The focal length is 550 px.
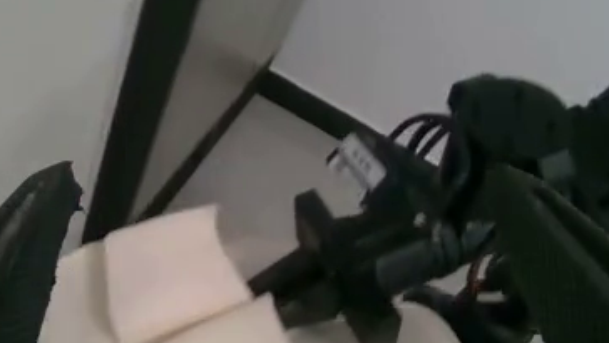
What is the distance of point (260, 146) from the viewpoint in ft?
3.67

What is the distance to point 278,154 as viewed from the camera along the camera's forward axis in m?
1.13

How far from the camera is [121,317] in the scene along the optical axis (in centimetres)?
28.0

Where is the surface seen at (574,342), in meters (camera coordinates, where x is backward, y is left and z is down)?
(-0.095, -0.045, 0.029)

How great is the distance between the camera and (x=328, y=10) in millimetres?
1095

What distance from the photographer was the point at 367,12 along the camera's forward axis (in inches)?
42.64

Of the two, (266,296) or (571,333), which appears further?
(266,296)

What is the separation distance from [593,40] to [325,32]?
1.565ft

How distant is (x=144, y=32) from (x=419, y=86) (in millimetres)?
802

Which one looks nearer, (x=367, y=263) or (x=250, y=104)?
(x=367, y=263)

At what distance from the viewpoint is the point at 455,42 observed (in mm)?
1082

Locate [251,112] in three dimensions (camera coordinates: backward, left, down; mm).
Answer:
(-1172, 117, -125)

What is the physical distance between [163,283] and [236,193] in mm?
706

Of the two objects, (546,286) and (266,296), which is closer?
(546,286)

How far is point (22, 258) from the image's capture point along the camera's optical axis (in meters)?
0.09

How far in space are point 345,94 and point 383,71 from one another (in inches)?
3.73

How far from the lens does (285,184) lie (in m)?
1.08

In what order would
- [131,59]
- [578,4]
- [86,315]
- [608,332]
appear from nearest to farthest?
1. [608,332]
2. [86,315]
3. [131,59]
4. [578,4]

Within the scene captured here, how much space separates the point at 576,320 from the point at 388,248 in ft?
0.62

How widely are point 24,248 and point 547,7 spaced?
108.2cm

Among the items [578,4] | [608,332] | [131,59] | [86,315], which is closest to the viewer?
[608,332]

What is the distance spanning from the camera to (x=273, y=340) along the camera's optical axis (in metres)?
0.28

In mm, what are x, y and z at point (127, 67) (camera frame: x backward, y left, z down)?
(-437, 145, -85)
